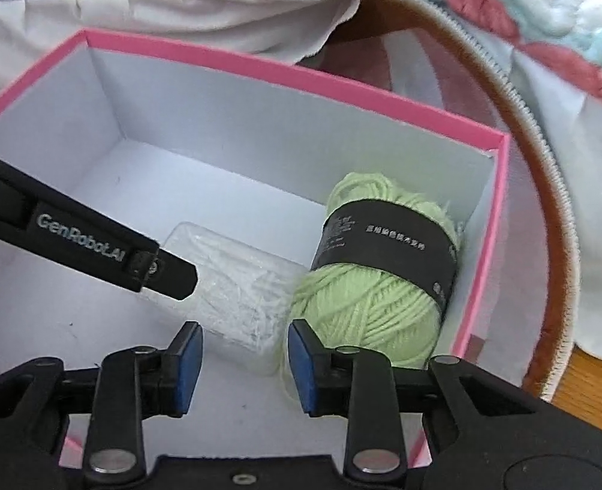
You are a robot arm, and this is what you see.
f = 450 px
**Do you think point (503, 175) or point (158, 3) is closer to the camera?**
point (503, 175)

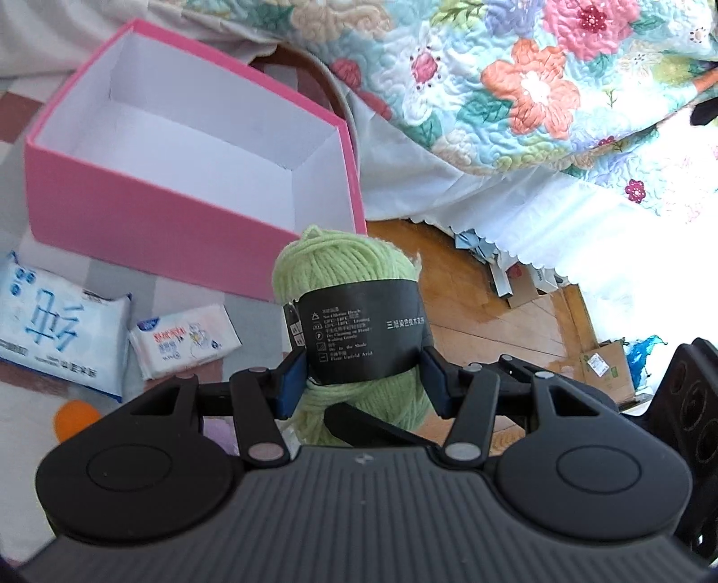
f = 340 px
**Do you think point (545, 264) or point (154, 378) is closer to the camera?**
point (154, 378)

